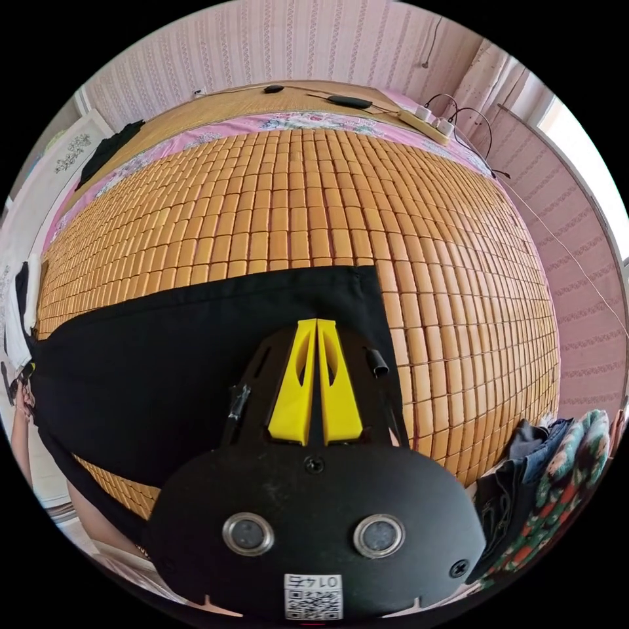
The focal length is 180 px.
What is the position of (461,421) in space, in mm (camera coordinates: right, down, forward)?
(165, 114, 151)

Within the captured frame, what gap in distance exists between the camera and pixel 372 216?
0.657 feet

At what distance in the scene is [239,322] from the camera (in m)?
0.16

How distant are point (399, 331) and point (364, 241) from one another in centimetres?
10.6

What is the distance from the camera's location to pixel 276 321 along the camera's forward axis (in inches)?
6.52

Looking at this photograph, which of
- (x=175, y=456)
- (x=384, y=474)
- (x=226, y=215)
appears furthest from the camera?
(x=226, y=215)

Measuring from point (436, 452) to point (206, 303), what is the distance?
290mm

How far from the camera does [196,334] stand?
0.516 feet

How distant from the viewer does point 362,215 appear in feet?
0.67

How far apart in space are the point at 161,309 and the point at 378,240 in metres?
0.26

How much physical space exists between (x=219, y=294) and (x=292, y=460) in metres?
0.17

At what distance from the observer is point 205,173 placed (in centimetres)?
21.5

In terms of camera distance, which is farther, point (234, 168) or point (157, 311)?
point (234, 168)

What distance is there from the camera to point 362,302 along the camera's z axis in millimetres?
174

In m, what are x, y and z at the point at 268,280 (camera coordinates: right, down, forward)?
(-0.048, -0.041, 0.176)

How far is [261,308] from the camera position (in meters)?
0.17

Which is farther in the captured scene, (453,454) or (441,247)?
(441,247)

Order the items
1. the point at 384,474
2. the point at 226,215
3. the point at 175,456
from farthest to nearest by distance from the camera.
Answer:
the point at 226,215
the point at 175,456
the point at 384,474

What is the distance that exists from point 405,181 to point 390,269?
19.0 cm

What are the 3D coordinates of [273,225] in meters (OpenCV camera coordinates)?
(-0.049, -0.110, 0.192)

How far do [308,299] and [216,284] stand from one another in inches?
3.87

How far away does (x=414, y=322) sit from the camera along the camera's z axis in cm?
17.5

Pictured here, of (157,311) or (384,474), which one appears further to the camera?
(157,311)
